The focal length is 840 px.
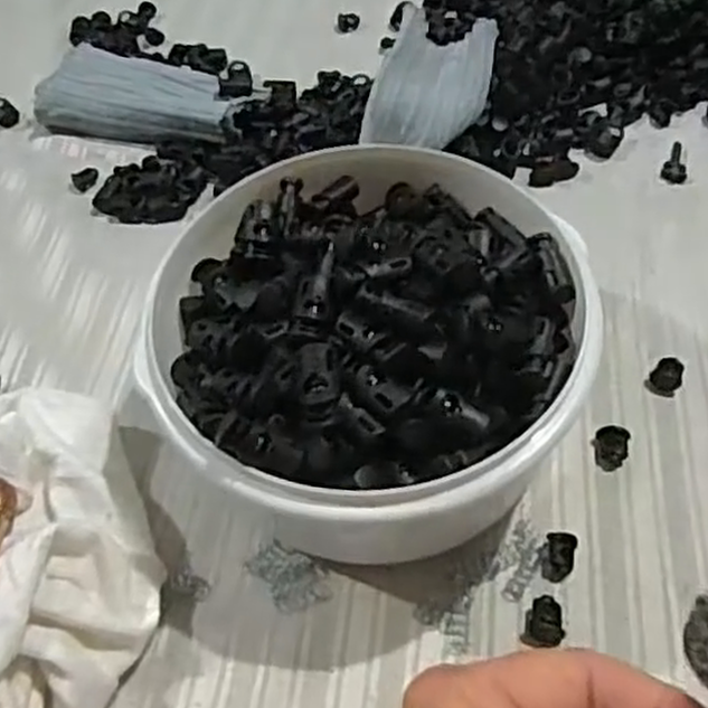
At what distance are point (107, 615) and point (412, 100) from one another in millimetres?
266

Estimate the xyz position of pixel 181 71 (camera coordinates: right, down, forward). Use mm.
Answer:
(-102, -168, 477)

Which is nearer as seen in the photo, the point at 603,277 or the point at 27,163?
the point at 603,277

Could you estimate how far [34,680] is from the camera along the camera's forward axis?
290 millimetres

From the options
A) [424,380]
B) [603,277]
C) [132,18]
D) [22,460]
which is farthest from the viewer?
[132,18]

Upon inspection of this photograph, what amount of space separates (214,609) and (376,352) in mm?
117

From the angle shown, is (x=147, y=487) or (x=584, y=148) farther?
(x=584, y=148)

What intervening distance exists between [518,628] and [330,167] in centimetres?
19.0

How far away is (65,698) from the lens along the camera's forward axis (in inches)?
11.23

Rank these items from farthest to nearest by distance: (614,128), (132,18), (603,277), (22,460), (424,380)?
(132,18), (614,128), (603,277), (22,460), (424,380)

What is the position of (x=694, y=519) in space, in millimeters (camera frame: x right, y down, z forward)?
(127, 60, 326)

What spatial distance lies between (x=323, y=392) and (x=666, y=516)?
14.9 centimetres

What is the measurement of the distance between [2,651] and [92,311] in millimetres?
166

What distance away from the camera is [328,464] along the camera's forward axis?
0.869 feet

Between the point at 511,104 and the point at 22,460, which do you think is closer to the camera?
the point at 22,460

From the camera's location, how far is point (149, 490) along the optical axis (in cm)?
34.3

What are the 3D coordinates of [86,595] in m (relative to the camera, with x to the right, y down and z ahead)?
(-0.092, 0.082, 0.301)

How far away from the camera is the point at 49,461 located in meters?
0.33

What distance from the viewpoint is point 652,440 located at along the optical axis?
1.130 ft

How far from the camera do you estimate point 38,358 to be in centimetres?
38.4

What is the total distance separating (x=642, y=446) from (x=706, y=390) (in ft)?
0.13

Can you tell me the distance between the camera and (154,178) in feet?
1.43

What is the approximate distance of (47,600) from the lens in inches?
11.37
